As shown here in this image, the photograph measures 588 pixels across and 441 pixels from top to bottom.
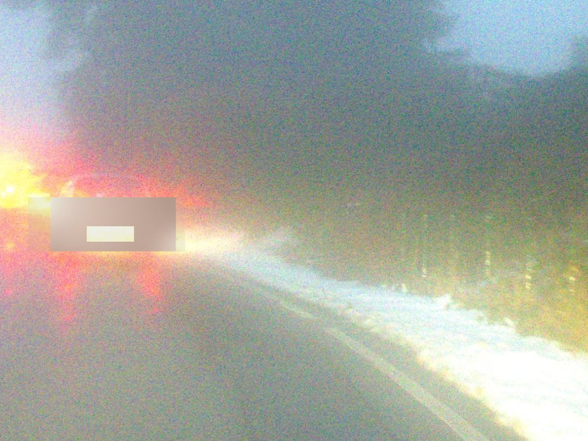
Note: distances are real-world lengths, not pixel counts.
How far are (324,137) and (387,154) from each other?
212 cm

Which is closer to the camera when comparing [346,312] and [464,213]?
[346,312]

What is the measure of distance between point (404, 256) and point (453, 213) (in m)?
0.79

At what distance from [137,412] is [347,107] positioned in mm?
22777

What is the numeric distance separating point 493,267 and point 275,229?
661 inches

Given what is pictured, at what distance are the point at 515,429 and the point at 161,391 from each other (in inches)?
109

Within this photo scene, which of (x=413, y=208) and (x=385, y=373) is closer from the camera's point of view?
(x=385, y=373)

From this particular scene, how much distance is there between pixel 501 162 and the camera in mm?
22691

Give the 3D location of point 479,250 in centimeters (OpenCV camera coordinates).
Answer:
(223, 36, 2263)

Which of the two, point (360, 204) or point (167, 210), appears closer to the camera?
point (167, 210)

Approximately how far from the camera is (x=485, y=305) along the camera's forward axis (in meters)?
18.4

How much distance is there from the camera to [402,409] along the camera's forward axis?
11.6 metres

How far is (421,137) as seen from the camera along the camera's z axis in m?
32.9

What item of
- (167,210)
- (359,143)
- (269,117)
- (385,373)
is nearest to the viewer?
(385,373)

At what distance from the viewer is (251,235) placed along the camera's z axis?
116 feet

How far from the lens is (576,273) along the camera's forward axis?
16.0 m

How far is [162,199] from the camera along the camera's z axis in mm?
28825

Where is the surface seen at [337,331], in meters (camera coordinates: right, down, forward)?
(0.39, 0.99, 16.92)

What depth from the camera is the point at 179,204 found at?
2888 centimetres

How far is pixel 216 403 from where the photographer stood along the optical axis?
11.9 meters

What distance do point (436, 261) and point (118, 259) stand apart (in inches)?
327

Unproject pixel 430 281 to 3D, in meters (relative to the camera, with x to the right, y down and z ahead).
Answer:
(1.58, 0.70, 21.70)

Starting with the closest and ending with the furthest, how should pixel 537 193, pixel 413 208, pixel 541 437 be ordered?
pixel 541 437 → pixel 537 193 → pixel 413 208
